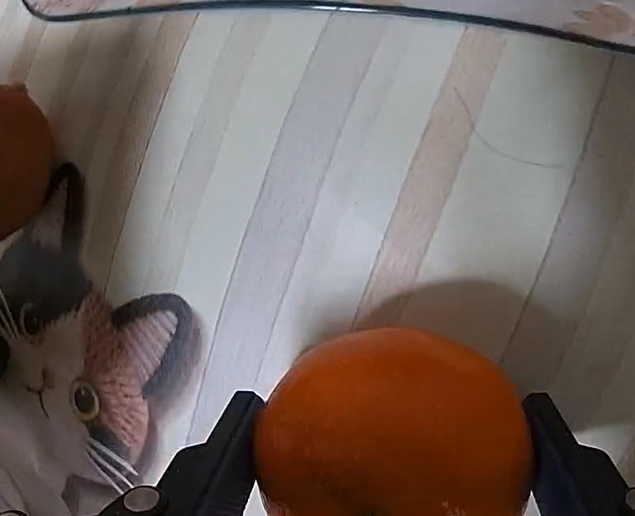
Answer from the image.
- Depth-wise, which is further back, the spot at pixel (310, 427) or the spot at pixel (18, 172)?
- The spot at pixel (18, 172)
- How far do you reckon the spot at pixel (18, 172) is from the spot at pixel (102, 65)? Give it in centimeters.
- Roughly 5.0 centimeters
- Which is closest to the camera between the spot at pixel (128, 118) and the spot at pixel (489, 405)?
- The spot at pixel (489, 405)
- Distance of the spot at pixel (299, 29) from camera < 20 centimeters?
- Yes
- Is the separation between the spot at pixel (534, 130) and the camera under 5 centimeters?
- No
